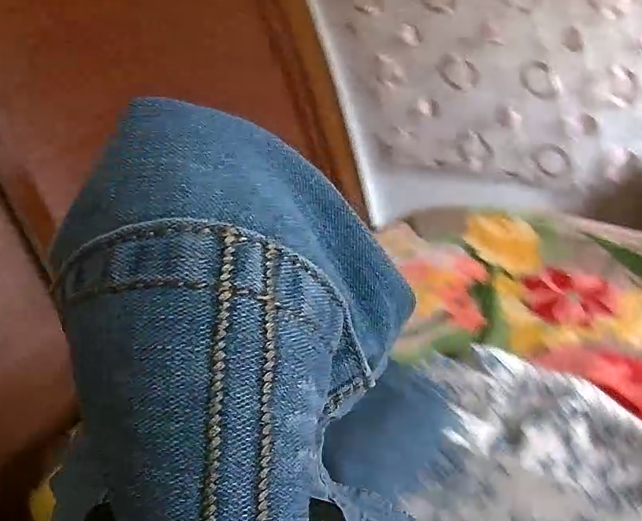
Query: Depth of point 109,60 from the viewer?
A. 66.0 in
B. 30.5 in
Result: B. 30.5 in
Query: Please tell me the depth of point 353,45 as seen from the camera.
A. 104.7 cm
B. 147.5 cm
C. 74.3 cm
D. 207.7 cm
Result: D. 207.7 cm
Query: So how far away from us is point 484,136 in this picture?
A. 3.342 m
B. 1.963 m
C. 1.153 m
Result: B. 1.963 m
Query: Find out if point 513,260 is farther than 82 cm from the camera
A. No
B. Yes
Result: B. Yes
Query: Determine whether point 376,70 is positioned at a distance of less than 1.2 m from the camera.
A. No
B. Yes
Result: A. No
